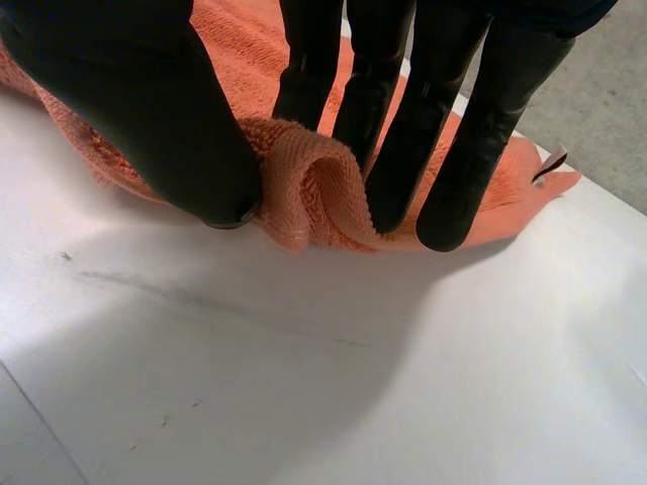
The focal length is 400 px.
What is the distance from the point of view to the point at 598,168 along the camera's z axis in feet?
1.523

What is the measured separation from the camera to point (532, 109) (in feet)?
1.587

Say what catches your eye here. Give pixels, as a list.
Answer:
- towel [314, 193]

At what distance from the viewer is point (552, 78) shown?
461 millimetres

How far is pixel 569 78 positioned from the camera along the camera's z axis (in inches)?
17.83

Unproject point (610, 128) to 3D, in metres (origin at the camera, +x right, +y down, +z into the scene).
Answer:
(0.329, -0.125, 0.447)

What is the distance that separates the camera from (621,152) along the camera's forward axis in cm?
44.8

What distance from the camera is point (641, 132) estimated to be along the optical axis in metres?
0.433

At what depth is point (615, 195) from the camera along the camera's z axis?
18.25 inches

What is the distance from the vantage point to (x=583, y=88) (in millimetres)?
448
